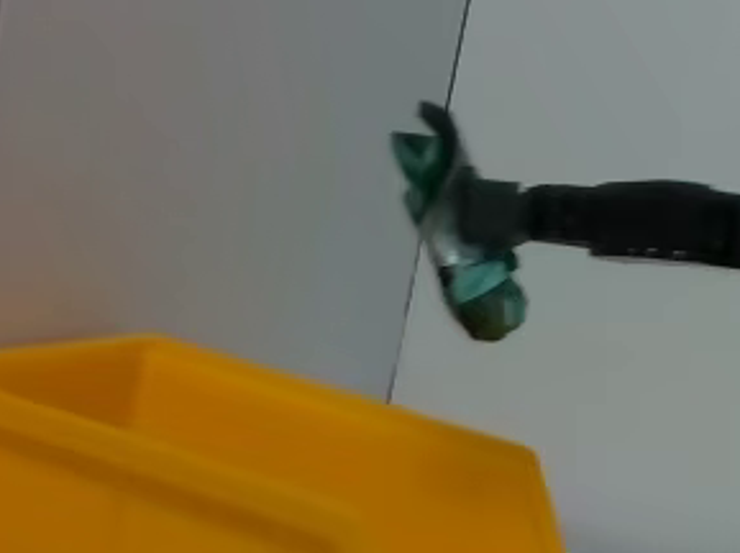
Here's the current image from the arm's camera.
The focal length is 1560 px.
- Quick one: depth of pixel (454, 485) in cm?
- 59.1 cm
- Quick one: depth of the yellow bin at (231, 551) in cm?
- 49.0 cm
- Quick one: depth of pixel (275, 121) in cm?
- 73.7 cm
- Quick one: depth of pixel (400, 111) in cm?
- 85.7 cm
- Quick one: depth of pixel (380, 49) in cm?
- 81.6 cm
- Quick one: depth of pixel (308, 500) in cm?
- 47.4 cm
- hey which is further back, pixel (298, 526) or pixel (441, 328)
- Pixel (441, 328)
